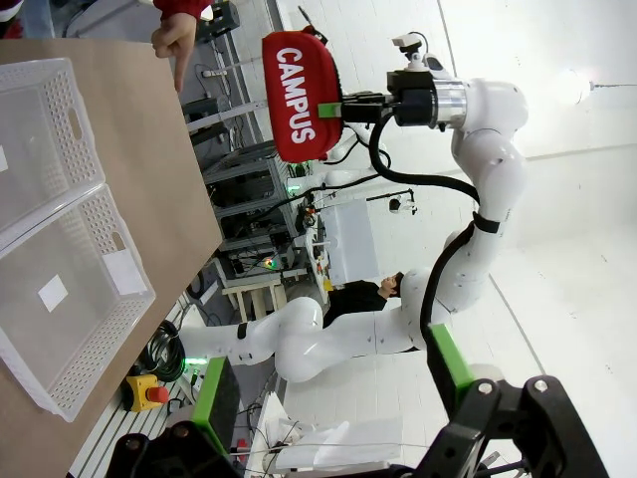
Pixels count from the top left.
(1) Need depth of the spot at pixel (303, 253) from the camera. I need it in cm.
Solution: ~292.1 cm
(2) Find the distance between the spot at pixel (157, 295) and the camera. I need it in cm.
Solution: ~69.1 cm
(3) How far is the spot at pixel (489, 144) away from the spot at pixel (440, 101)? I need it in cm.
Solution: ~9.9 cm
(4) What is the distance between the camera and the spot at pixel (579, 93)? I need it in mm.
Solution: ~2612 mm
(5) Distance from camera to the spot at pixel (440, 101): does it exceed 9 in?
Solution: Yes
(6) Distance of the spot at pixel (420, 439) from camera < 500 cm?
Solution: Yes
